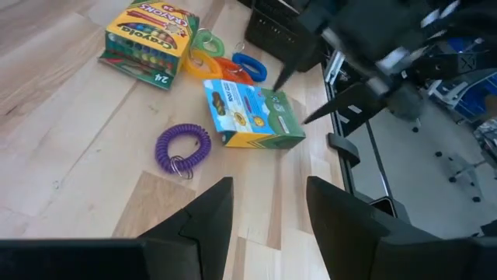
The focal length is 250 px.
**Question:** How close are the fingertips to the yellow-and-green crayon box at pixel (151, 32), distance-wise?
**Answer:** 22.1 centimetres

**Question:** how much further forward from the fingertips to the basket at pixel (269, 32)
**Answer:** 35.3 centimetres

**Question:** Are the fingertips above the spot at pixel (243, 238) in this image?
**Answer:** Yep

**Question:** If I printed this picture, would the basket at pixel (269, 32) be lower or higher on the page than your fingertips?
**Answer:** Higher

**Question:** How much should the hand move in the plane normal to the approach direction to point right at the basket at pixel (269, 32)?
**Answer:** 2.1 centimetres right and 8.5 centimetres up

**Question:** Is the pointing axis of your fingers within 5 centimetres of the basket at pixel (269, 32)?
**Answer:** Nope

